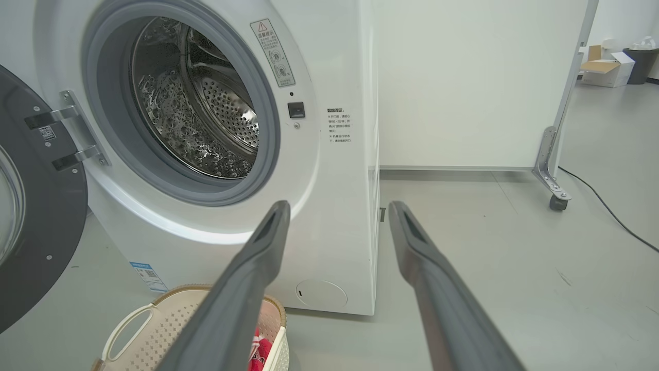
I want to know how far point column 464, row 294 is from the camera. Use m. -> 0.063m.
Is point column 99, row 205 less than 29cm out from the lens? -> No.
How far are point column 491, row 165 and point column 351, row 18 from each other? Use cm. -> 82.4cm.
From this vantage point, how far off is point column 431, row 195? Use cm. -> 87.2cm.
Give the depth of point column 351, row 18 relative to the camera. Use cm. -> 24.5cm.
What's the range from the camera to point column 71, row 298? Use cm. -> 65.0cm.
